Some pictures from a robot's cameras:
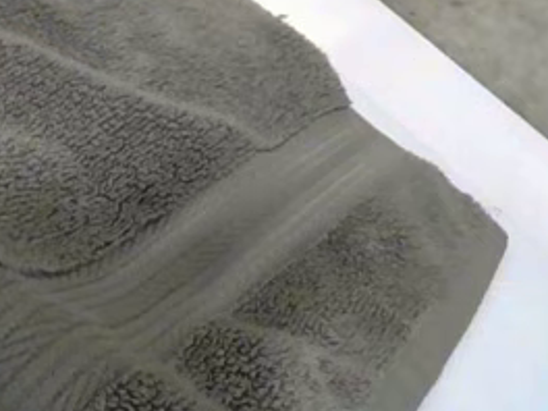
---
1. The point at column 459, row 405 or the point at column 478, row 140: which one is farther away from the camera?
The point at column 478, row 140
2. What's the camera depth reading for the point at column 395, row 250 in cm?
33.1 centimetres
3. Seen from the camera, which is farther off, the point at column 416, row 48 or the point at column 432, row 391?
The point at column 416, row 48
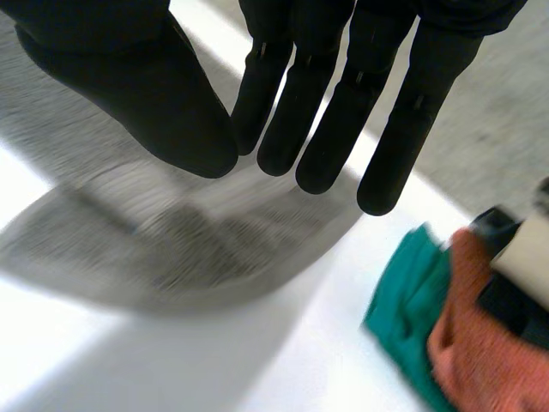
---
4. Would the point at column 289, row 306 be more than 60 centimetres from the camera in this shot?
No
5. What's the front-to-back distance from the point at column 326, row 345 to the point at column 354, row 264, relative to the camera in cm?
7.5 centimetres
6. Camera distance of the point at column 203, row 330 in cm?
18.8 centimetres
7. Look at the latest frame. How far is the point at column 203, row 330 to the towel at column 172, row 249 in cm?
5.2 centimetres
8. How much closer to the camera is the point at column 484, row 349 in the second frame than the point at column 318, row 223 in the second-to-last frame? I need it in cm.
12.4 centimetres
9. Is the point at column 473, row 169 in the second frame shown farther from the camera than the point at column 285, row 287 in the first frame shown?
Yes
